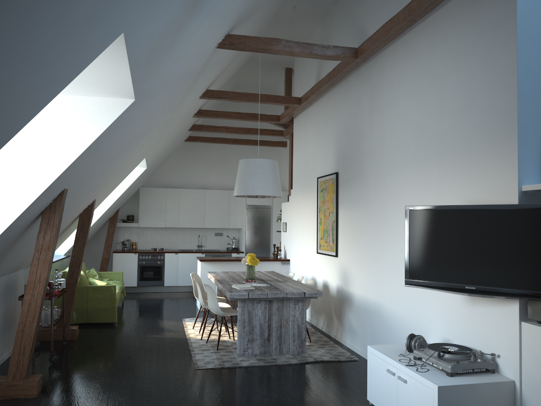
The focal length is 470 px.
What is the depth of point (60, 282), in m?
5.698
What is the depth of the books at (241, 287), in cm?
570.7
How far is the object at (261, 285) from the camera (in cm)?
597.2
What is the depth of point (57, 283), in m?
5.408
